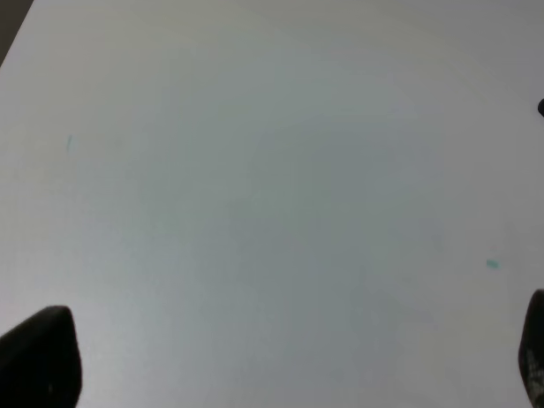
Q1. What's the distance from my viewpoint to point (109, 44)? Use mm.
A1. 482 millimetres, roughly.

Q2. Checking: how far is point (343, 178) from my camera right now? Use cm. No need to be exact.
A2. It's 43 centimetres away.

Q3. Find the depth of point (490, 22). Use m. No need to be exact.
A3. Roughly 0.55 metres from the viewpoint.

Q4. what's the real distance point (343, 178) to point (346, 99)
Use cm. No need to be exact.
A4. About 9 centimetres apart.

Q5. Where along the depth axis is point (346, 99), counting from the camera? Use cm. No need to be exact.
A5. Its depth is about 47 centimetres.

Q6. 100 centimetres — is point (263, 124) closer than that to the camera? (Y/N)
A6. Y.

